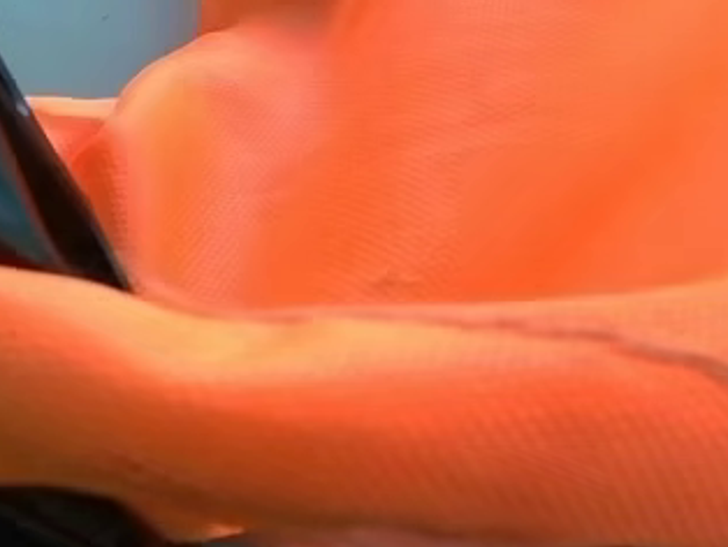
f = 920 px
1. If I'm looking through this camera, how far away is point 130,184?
3.3 inches
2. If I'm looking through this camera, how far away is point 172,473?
2.0 inches
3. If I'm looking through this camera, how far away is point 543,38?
3.1 inches
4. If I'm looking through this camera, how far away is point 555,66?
3.0 inches
